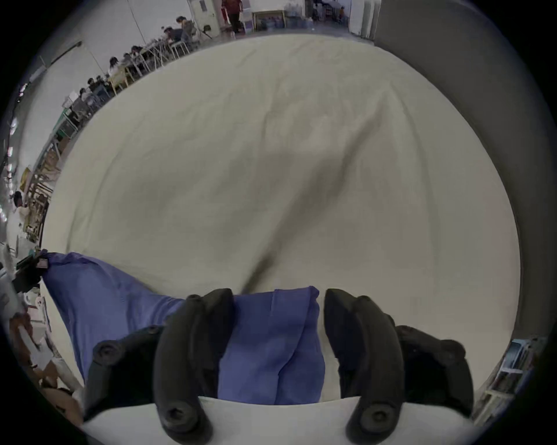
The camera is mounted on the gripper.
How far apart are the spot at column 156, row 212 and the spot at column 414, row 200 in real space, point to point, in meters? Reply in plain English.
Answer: I'd say 0.300 metres.
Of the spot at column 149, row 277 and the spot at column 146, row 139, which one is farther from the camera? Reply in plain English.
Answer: The more distant is the spot at column 146, row 139.
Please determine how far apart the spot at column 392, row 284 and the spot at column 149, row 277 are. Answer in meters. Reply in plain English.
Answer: Close to 0.245 metres.
